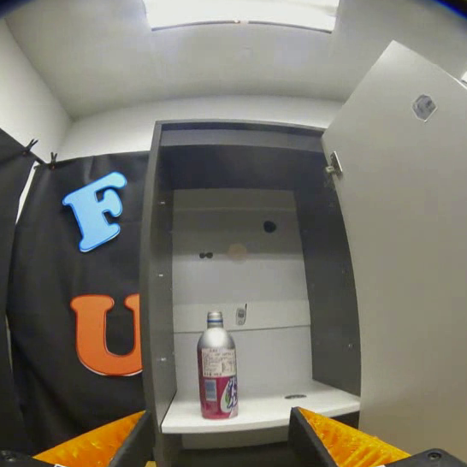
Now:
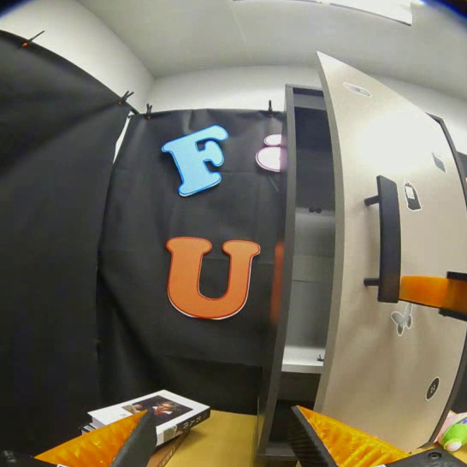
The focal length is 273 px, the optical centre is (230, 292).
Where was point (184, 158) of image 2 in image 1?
[84, 211]
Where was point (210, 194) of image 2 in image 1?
[110, 248]
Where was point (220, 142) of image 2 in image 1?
[118, 190]
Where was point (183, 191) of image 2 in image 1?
[83, 246]
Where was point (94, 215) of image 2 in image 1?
[2, 276]
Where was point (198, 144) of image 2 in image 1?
[98, 194]
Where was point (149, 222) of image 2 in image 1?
[53, 281]
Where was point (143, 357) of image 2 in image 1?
[67, 417]
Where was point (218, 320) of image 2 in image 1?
[128, 376]
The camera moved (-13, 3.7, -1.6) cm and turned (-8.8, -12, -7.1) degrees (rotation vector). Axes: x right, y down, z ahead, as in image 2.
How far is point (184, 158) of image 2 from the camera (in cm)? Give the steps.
Match in image 1: (84, 211)
Lens distortion: too large to triangulate
Depth: about 90.6 cm
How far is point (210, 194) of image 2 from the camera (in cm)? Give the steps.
Match in image 1: (110, 248)
Lens distortion: too large to triangulate
Depth: about 89.6 cm
